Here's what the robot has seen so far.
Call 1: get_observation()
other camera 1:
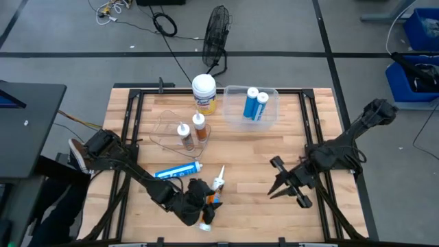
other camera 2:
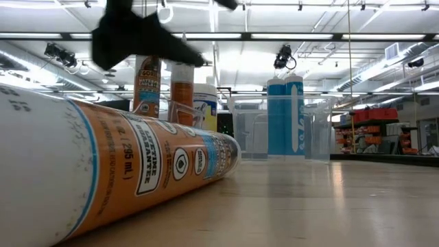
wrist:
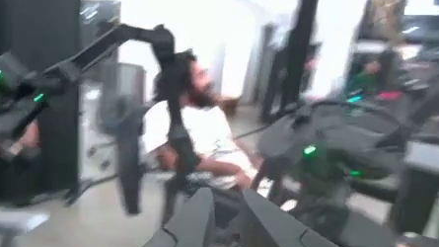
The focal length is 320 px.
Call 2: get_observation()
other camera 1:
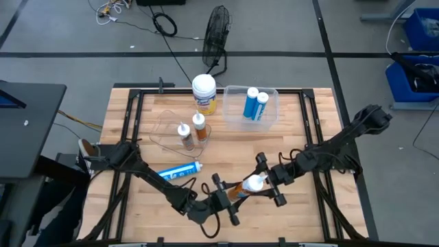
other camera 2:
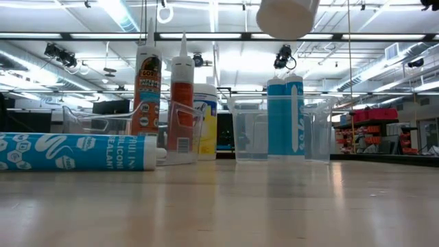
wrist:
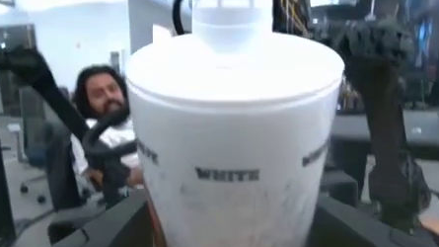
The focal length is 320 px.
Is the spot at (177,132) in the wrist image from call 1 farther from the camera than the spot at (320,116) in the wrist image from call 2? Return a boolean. true
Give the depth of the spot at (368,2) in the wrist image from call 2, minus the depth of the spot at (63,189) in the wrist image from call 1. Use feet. 6.2 feet
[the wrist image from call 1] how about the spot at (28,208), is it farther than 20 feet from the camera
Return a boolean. false
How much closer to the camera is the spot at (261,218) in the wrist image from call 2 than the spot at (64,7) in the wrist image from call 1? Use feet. 6.4 feet
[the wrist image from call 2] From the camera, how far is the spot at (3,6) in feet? about 13.3 feet
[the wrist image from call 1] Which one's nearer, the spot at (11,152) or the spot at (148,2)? the spot at (11,152)
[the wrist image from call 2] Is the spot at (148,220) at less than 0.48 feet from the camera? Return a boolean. true
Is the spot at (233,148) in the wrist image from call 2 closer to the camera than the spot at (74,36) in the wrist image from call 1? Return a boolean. true
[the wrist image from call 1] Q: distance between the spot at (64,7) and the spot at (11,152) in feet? about 6.1 feet
